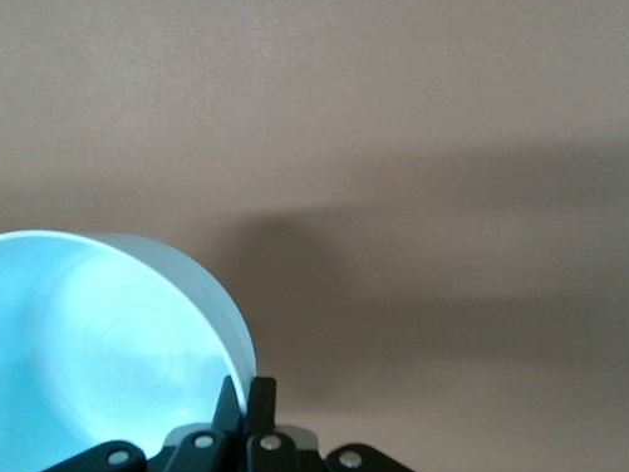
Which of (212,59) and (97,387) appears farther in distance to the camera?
(212,59)

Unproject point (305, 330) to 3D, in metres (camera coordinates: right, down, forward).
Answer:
(-0.005, 0.053, 0.272)

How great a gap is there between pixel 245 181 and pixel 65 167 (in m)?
0.104

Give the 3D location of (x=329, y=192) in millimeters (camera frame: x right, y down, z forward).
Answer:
(7, -22, 251)

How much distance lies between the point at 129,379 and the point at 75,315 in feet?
0.107

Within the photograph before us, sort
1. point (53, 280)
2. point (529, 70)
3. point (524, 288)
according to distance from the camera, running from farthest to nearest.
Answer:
point (524, 288), point (529, 70), point (53, 280)

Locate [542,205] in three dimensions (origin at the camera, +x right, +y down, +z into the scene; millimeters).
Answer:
(110, -15, 240)

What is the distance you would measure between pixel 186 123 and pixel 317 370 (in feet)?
0.505

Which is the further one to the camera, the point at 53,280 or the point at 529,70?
the point at 529,70

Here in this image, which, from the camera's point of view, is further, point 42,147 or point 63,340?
point 42,147

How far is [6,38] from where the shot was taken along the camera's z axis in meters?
0.249

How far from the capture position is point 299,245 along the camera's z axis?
0.260 m

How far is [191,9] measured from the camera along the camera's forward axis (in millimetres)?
236

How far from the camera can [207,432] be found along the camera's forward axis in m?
0.121

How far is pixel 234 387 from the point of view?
14.7cm

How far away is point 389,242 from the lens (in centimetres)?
25.4

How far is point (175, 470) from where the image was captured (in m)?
0.105

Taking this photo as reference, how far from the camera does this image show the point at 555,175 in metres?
0.236

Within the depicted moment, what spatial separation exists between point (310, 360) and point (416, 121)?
0.141m

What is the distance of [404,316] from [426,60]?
0.130 meters

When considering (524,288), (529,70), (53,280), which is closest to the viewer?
(53,280)

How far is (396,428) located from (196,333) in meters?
0.153

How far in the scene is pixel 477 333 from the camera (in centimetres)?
26.0
